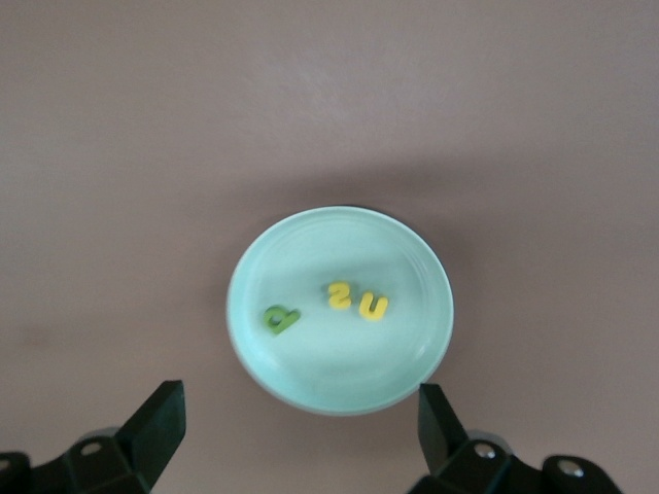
<question>Depth estimate for the spot at column 287, row 103, please. (Unit: meters)</question>
<answer>0.331 m.</answer>
<question>Depth estimate for the spot at column 532, row 174, please. (Unit: meters)</question>
<answer>0.334 m.</answer>
<question>Depth estimate for the spot at column 541, row 21, please. (Unit: meters)</question>
<answer>0.303 m.</answer>
<question>Depth estimate for the green plate @ column 340, row 248, please. (Unit: meters)</question>
<answer>0.355 m.</answer>
